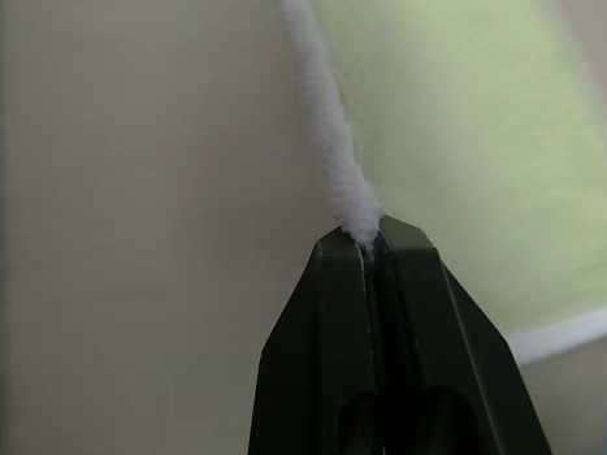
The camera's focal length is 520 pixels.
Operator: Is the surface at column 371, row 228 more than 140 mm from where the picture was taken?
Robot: no
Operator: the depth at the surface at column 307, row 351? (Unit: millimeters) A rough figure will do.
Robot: about 65 mm
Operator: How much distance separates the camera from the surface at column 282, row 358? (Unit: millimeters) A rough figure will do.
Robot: about 65 mm
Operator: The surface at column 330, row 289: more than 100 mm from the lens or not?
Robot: no
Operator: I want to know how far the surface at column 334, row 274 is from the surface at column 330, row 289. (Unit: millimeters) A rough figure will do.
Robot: about 3 mm
